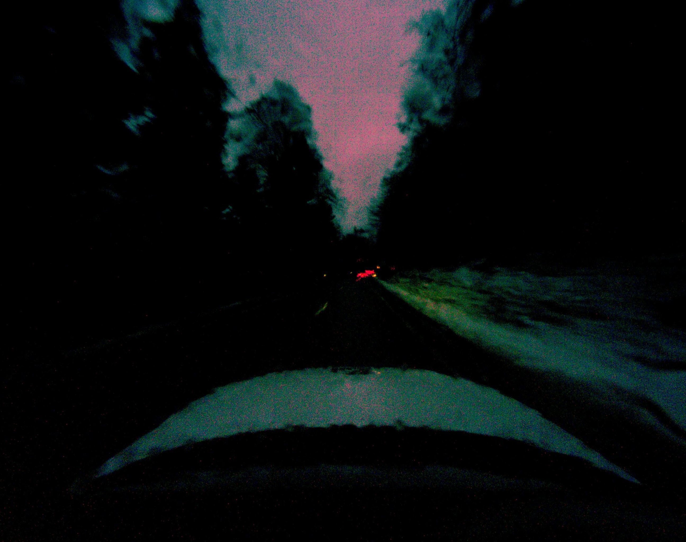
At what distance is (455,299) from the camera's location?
32.4 ft

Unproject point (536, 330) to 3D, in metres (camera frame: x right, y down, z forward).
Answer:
(3.91, 1.25, 5.33)

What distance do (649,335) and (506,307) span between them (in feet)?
10.5

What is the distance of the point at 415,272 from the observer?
1887cm

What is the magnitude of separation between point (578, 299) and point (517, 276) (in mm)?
2648

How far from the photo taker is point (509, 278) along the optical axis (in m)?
8.17

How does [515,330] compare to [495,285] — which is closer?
[515,330]

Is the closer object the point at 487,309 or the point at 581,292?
the point at 581,292

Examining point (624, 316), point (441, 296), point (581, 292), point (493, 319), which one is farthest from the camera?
point (441, 296)

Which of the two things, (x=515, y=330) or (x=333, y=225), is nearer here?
(x=515, y=330)

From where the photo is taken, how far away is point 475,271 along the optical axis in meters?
10.6

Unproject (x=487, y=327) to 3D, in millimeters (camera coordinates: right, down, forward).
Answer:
(3373, 1390, 6216)

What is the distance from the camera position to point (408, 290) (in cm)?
1659

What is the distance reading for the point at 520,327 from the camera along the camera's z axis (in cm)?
582

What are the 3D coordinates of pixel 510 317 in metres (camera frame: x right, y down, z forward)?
(4.11, 1.20, 6.49)

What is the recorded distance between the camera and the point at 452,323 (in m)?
6.81

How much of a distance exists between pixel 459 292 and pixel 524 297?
3347mm

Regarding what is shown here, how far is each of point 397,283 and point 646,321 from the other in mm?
17458

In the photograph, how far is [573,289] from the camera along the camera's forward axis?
576 cm

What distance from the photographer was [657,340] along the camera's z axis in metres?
3.67

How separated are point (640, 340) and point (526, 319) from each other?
7.30 feet

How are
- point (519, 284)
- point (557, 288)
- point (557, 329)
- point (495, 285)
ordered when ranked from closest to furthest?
point (557, 329) < point (557, 288) < point (519, 284) < point (495, 285)

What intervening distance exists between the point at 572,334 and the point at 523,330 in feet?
3.05
